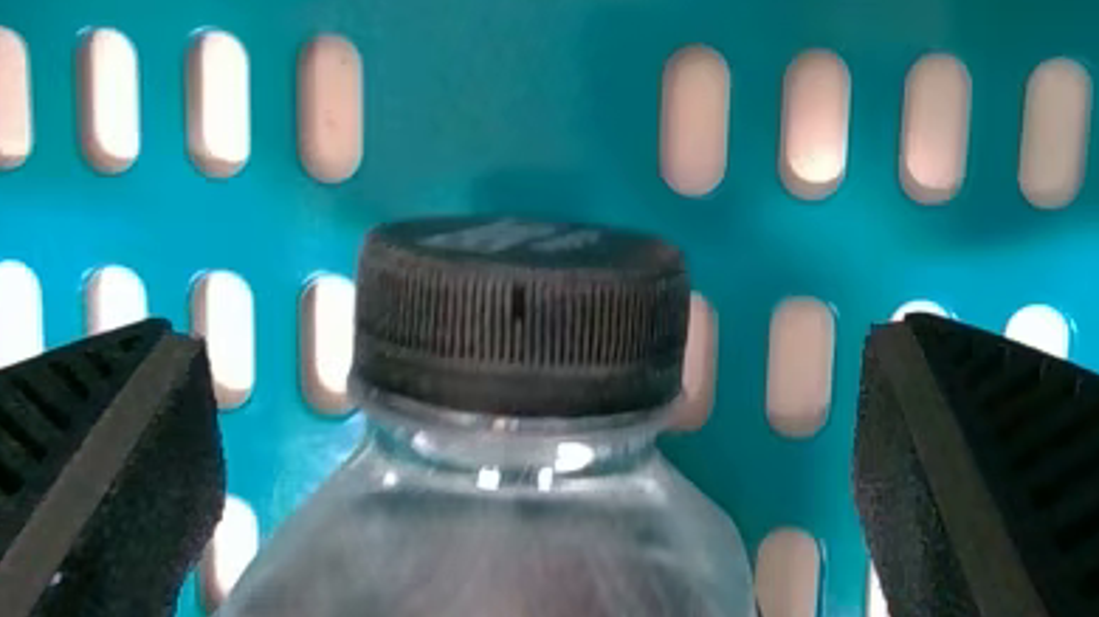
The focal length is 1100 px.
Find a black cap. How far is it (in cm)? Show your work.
Location: (514, 316)
Opposite edges: (355, 302), (684, 332)
Apparent size = sqrt((684 - 355)^2 + (332 - 302)^2) = 330 px
True size: about 3.7 cm
Distance = focal length * true size / apparent size = 1100 * 3.7 / 330 = 12.3 cm
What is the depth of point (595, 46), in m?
0.167
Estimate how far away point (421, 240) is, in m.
0.130
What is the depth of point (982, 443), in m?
0.098
